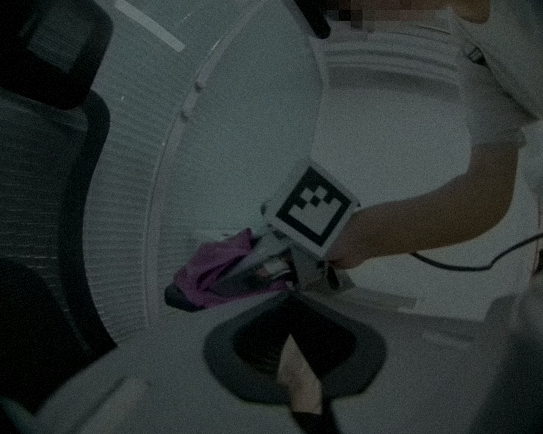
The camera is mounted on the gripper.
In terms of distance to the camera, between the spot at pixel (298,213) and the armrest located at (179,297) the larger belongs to the armrest located at (179,297).
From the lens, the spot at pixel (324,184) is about 11cm away.
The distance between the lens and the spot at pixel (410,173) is 101cm.
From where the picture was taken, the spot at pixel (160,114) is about 30cm away.
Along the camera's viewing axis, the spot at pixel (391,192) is 106cm out.
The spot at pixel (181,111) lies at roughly 35cm from the camera.
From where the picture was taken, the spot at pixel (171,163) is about 36cm away.
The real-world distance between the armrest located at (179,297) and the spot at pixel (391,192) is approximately 148cm.
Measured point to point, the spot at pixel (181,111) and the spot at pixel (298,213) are 47cm apart.
